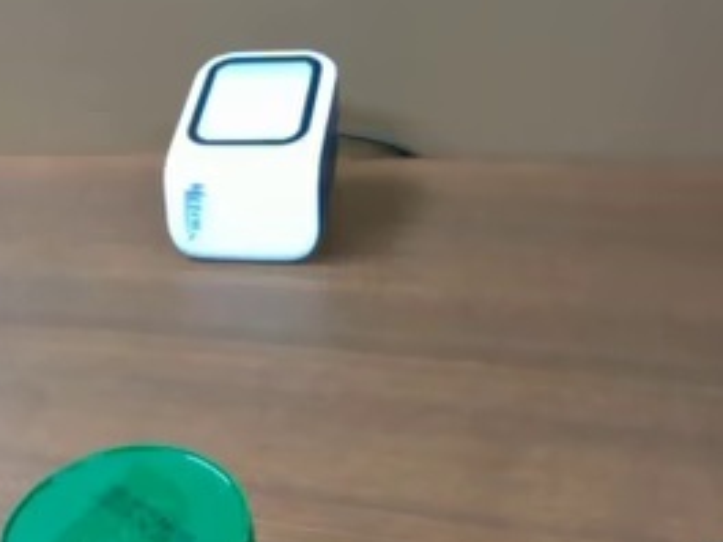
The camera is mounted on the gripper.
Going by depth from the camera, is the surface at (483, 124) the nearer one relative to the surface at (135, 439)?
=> No
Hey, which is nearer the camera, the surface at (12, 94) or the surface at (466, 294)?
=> The surface at (466, 294)
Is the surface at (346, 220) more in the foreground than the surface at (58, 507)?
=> No
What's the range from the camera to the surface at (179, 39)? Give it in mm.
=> ~623 mm
